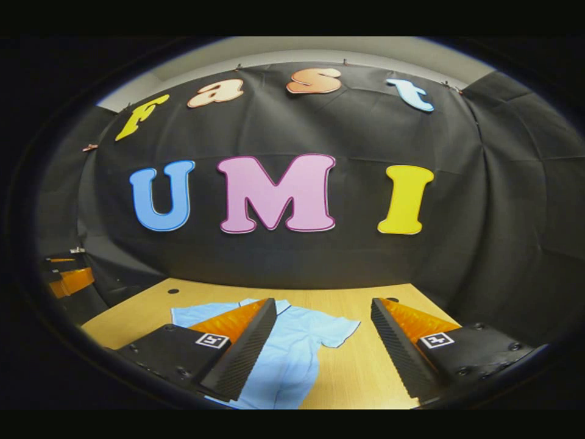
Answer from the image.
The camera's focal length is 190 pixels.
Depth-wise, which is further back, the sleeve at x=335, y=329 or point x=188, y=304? point x=188, y=304
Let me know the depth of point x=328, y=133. 0.498 m
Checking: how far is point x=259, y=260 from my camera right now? 0.654 m
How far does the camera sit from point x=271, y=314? 0.127 m
